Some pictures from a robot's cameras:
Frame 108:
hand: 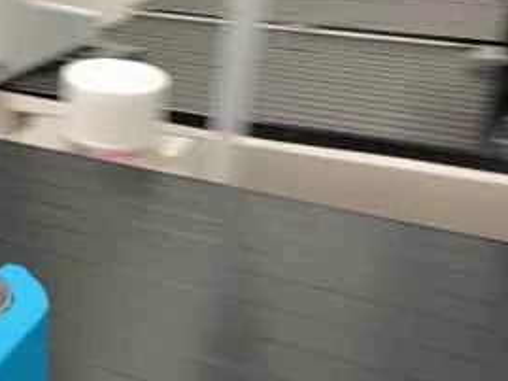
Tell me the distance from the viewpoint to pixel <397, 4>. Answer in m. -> around 0.761 m
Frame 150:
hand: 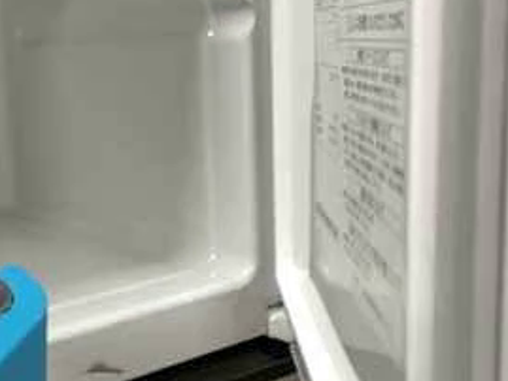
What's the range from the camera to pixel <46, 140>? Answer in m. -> around 0.588 m
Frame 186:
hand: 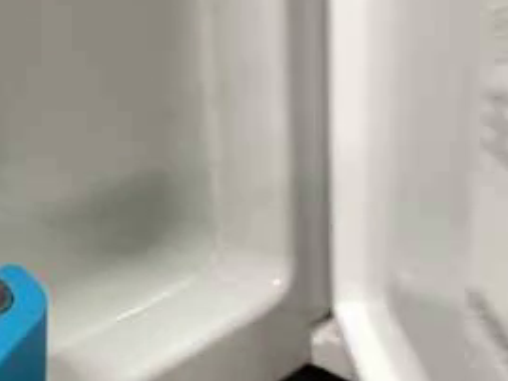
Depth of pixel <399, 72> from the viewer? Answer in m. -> around 0.223 m
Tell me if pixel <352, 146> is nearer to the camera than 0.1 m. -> no
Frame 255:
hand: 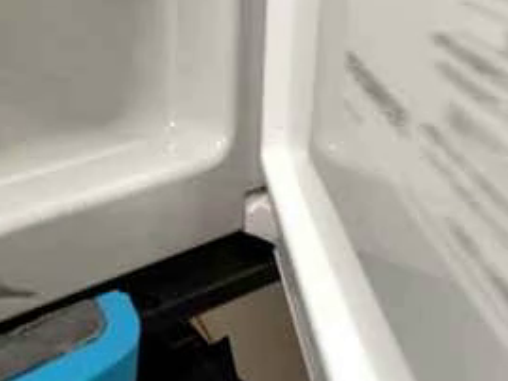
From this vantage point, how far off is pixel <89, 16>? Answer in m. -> around 0.357 m
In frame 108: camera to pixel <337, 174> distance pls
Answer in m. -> around 0.398 m
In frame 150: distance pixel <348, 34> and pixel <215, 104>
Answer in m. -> around 0.194 m
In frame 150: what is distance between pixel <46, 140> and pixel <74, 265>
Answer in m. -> around 0.128 m
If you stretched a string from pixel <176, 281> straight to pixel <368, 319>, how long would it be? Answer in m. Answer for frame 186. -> around 0.075 m
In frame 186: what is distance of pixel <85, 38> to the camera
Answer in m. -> around 0.326 m
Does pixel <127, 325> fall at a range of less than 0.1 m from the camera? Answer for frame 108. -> no
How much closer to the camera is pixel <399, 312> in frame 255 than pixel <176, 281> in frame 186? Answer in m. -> 0.134 m
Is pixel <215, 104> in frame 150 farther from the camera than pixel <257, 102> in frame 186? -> yes
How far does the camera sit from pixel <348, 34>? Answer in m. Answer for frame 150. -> around 0.268 m
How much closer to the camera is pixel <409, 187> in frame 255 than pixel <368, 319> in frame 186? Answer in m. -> 0.101 m
